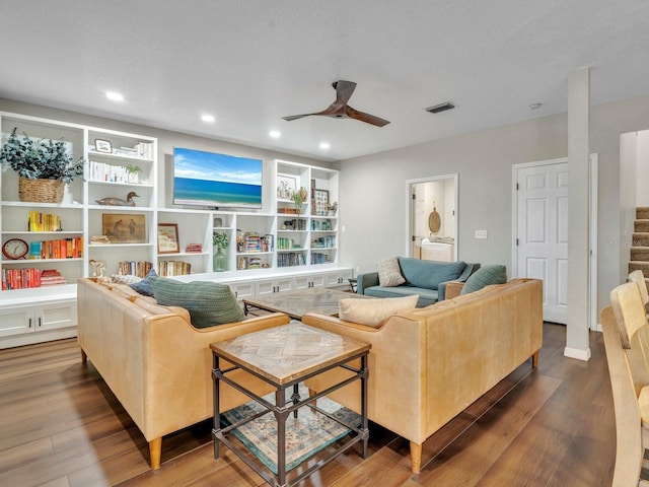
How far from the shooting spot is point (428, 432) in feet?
5.59

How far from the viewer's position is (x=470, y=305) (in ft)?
6.49

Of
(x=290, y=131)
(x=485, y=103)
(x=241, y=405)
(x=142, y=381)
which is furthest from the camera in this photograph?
(x=290, y=131)

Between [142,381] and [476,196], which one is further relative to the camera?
[476,196]

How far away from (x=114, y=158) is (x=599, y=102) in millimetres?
5875

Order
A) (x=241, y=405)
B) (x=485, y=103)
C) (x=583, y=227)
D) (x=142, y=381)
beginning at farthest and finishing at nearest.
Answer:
(x=485, y=103), (x=583, y=227), (x=241, y=405), (x=142, y=381)

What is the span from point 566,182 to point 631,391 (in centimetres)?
372

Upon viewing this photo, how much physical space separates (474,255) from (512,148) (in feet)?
5.06

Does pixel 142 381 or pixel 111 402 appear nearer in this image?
pixel 142 381

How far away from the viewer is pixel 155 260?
15.2ft

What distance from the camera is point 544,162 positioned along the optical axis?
14.3 ft

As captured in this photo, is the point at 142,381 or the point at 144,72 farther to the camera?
the point at 144,72

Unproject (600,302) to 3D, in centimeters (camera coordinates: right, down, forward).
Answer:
(317, 68, 396)

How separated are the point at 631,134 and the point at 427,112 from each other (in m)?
2.54

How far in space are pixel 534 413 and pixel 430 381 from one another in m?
1.11

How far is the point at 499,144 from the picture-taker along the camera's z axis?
4.76m

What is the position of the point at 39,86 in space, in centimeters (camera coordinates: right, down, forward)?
(-286, -157, 346)

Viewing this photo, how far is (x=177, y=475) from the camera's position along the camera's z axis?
1672 mm

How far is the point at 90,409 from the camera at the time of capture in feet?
7.57

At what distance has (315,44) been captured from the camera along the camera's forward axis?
2674 mm

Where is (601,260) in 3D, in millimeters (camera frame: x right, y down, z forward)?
(3157, 190, 3930)

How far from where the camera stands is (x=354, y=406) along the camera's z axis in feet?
6.43

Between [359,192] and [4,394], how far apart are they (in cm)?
548
